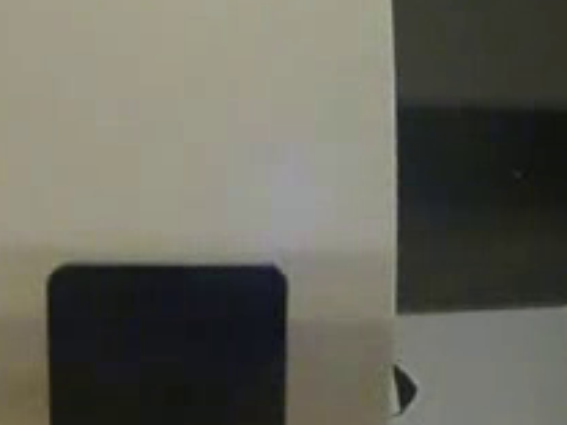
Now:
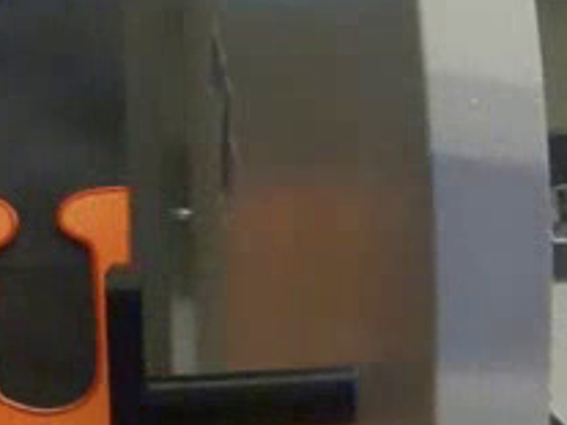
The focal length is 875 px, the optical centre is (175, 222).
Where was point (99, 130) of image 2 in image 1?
out of view
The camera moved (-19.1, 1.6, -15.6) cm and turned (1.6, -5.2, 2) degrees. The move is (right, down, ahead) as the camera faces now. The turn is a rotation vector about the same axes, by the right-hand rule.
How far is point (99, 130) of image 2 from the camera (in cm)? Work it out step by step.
Same point in image 1: out of view, so can't triangulate
Depth by eye ≈ 76.8 cm
